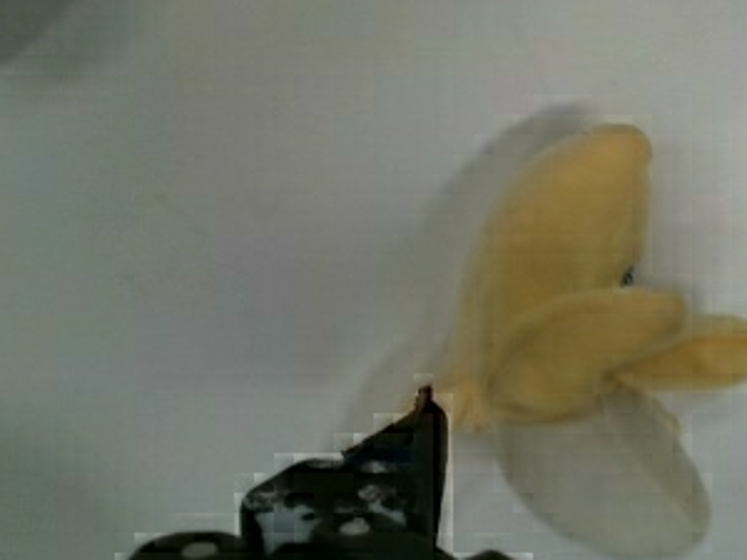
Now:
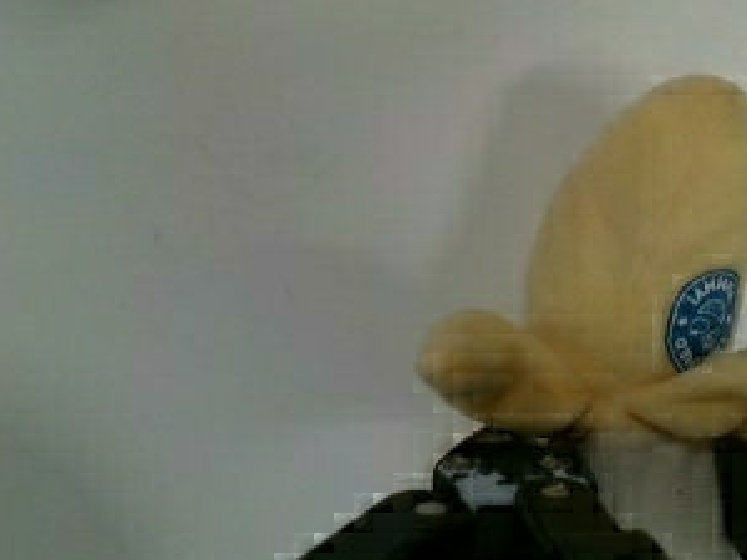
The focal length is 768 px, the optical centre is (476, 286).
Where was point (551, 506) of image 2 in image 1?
on the gripper
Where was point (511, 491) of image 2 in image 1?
on the gripper
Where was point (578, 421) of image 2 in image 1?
moved
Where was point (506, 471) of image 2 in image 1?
on the gripper
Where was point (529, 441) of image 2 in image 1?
on the gripper
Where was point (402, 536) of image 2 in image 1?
on the gripper
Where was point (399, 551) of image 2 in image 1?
on the gripper
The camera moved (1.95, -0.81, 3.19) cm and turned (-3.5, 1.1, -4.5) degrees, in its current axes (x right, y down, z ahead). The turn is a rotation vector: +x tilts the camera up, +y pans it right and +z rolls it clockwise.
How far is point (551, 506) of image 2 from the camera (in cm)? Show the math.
Same point in image 1: it moves with the camera, so can't triangulate
Depth ≈ 10.8 cm
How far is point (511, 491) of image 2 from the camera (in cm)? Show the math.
Same point in image 1: it moves with the camera, so can't triangulate
Depth ≈ 11.6 cm
